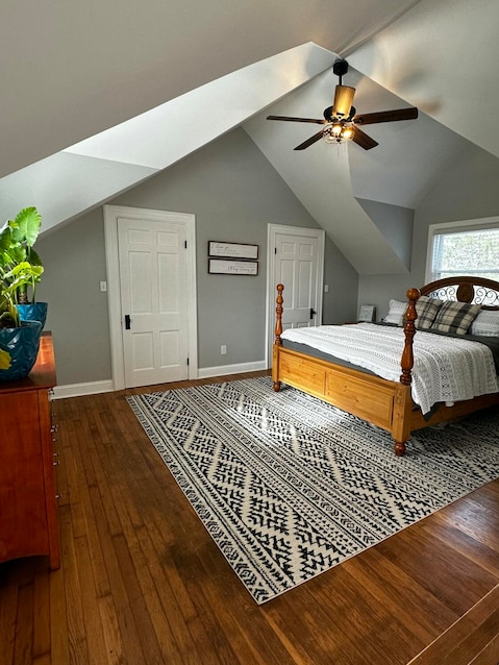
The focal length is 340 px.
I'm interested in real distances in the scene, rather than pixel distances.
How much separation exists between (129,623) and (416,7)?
356 centimetres

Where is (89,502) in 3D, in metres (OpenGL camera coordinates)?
(-0.92, -0.98, -2.05)

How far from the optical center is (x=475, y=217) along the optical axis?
410cm

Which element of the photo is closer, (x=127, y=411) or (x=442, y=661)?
(x=442, y=661)

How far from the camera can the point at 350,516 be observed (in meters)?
1.87

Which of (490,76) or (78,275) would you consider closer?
(490,76)

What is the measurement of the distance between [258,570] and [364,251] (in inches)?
178

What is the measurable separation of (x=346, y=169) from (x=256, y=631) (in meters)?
4.00

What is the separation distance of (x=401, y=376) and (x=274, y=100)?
2647 millimetres

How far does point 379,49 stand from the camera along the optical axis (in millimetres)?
2535

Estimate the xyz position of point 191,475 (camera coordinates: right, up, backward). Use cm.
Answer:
(-38, -95, -230)

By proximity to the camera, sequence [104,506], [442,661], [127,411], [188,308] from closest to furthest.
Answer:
[442,661]
[104,506]
[127,411]
[188,308]

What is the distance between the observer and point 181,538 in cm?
177

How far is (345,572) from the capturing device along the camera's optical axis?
1520mm

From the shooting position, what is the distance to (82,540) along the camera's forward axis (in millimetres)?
1762

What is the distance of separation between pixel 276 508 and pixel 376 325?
2912 millimetres

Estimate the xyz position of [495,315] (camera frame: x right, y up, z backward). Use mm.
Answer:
(2709, 190, -3610)

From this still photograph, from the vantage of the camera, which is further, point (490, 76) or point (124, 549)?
point (490, 76)

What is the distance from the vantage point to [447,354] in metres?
2.66

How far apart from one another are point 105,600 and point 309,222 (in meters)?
4.73

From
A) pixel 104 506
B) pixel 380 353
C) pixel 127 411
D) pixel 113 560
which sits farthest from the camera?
pixel 127 411

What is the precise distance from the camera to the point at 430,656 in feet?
3.80

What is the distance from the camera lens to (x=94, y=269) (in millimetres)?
3763
